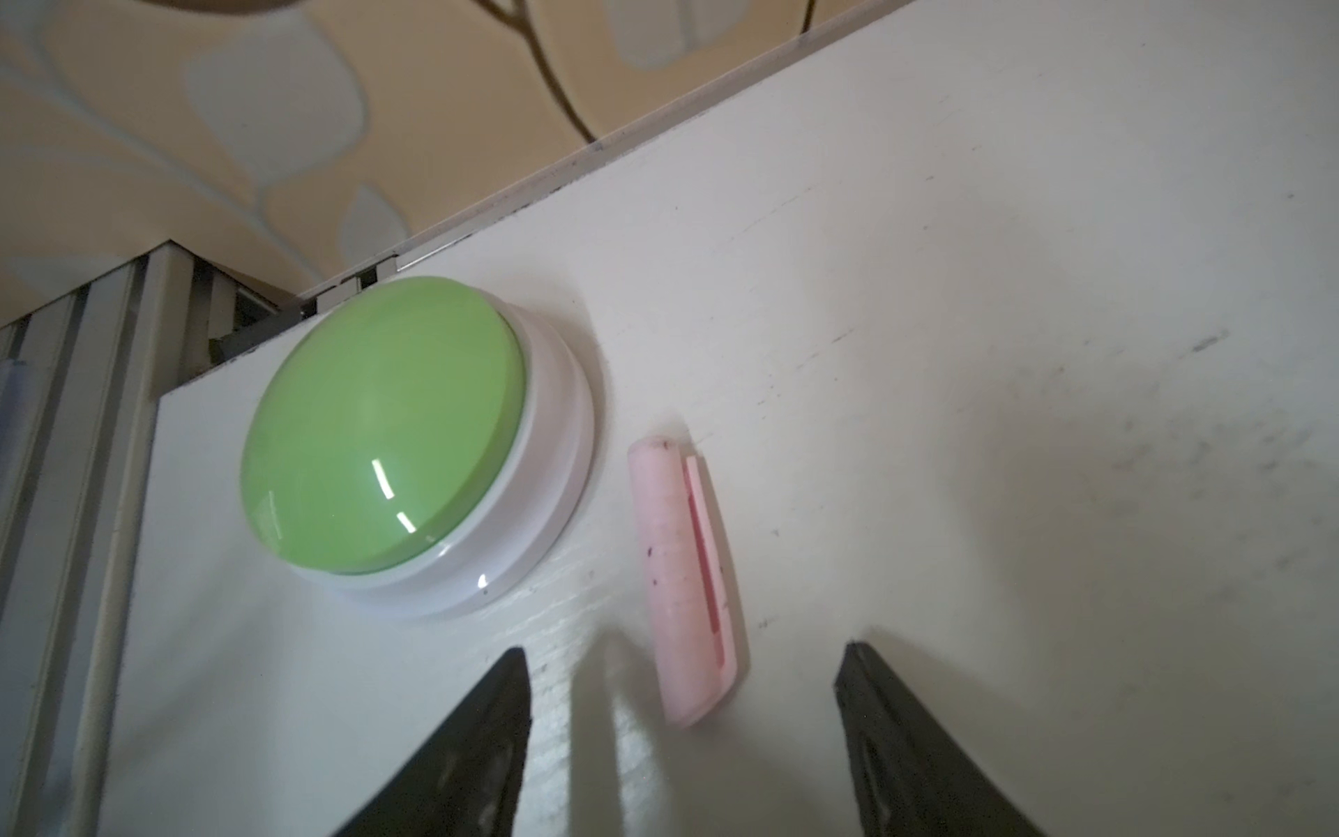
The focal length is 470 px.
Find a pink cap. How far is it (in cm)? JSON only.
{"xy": [685, 588], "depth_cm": 10.3}
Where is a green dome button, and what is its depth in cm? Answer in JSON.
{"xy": [388, 413], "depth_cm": 10.9}
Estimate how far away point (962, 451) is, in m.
0.111
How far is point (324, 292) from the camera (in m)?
0.209
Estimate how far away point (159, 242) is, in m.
0.209
